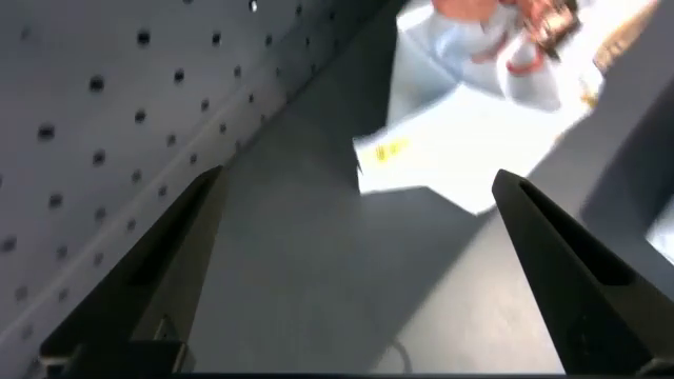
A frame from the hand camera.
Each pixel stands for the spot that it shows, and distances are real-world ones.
Pixel [369, 73] from pixel [573, 37], distance?
about 13.3 cm
Of pixel [369, 73] and pixel [568, 37], which one is farther from the camera?
pixel [369, 73]
From the viewpoint of this shot, is pixel [620, 155] under 40 cm away? (Y/N)
Y
I wonder if pixel [573, 37] is further away from the camera than pixel [381, 51]. (Y/N)
N
What's the camera depth reading for pixel [30, 70]?
about 11.1 cm
Between pixel [639, 306] and pixel [620, 155], what's the distance?
about 18.1 cm
How far from pixel [30, 70] is pixel [381, 51]?
about 19.4 cm
Quick one: depth of pixel [639, 306]?
about 7.1 cm
